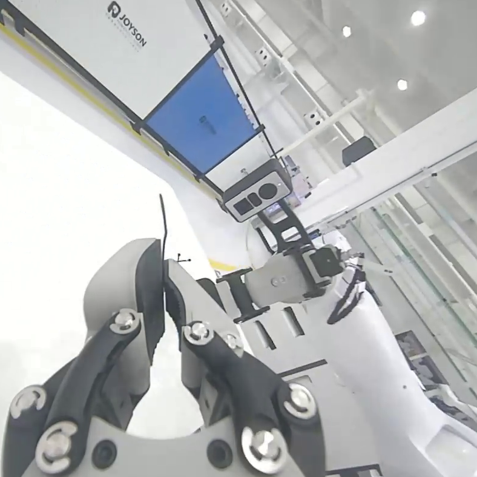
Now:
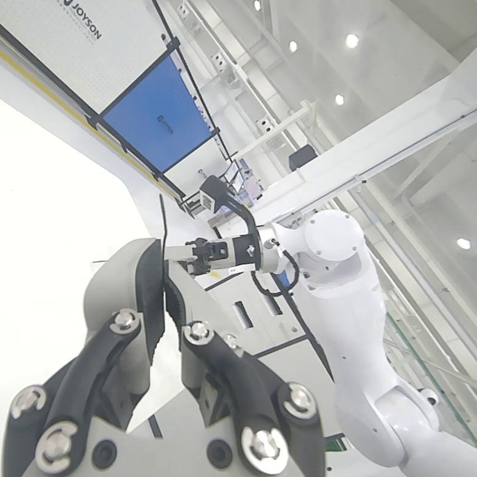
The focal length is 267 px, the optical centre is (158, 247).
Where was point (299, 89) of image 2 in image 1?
[354, 77]
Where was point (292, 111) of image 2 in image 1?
[346, 101]
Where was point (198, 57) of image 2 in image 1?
[241, 53]
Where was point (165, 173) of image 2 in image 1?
[207, 174]
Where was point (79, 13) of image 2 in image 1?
[126, 23]
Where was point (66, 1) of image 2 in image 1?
[114, 13]
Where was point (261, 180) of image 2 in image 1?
[309, 177]
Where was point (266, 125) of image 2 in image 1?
[315, 118]
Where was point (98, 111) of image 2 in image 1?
[142, 116]
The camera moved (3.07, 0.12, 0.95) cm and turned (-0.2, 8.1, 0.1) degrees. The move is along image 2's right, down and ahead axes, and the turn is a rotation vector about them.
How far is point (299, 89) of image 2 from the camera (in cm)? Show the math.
Same point in image 1: (354, 77)
Lens distortion: small
Without the rotation = (354, 77) rotated by (0.2, -8.1, -0.1) degrees = (301, 90)
Shift in x = 301 − 299 = 2 px, too small to triangulate
Depth ≈ 416.7 cm
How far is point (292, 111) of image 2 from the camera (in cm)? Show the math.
Same point in image 1: (346, 101)
Lens distortion: small
Without the rotation = (346, 101) rotated by (0.2, -8.1, -0.1) degrees = (294, 112)
Shift in x = 294 − 292 = 2 px, too small to triangulate
Depth ≈ 418.2 cm
